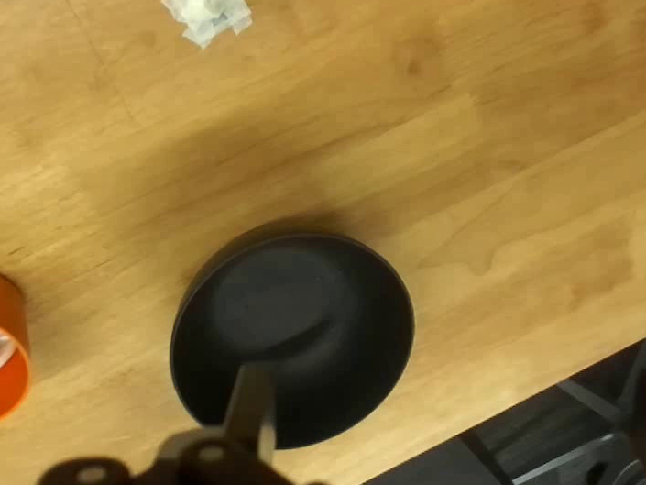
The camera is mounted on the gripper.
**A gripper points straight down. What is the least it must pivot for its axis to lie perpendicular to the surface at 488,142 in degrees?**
0 deg

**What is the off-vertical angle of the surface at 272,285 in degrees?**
90 deg

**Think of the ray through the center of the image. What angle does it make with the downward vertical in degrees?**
28 deg

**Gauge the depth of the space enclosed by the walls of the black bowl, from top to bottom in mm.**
60 millimetres

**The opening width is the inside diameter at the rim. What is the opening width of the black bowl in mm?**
160 millimetres

